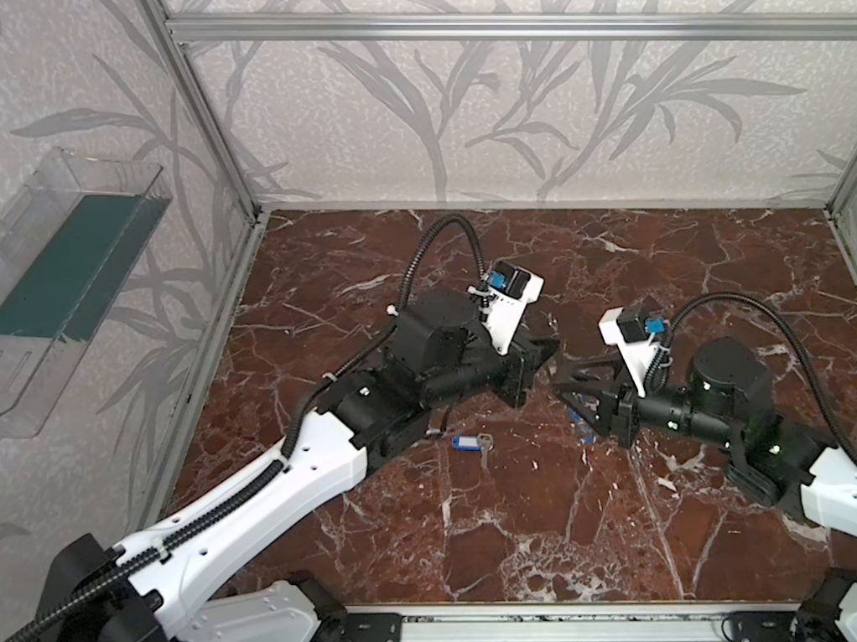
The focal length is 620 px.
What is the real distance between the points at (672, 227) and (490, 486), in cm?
61.9
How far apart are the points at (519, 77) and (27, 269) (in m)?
0.747
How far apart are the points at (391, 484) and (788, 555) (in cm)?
55.2
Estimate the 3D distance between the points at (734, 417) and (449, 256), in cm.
68.0
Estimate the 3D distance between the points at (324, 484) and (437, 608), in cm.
39.4
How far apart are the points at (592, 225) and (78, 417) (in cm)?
87.7
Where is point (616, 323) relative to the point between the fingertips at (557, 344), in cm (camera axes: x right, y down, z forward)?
5.6, -3.5, -9.7
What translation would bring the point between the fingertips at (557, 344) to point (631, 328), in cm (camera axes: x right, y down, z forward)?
6.9, -3.1, -10.6
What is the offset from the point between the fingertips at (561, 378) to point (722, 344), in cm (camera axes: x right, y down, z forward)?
15.0, -5.7, -12.0
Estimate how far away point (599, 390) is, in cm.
66.0
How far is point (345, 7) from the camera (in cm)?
96.6
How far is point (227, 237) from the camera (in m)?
1.218
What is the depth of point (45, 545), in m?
0.747
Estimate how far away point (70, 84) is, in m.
0.793
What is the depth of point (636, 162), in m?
1.223
